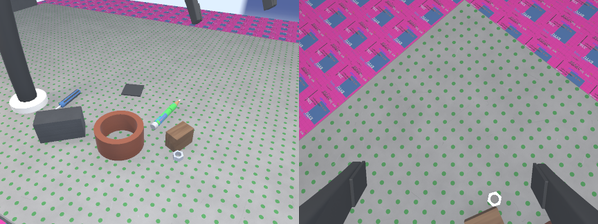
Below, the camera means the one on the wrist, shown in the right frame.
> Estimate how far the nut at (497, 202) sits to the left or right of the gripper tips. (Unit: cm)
right 7.2 cm
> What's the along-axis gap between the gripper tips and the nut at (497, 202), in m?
0.206 m
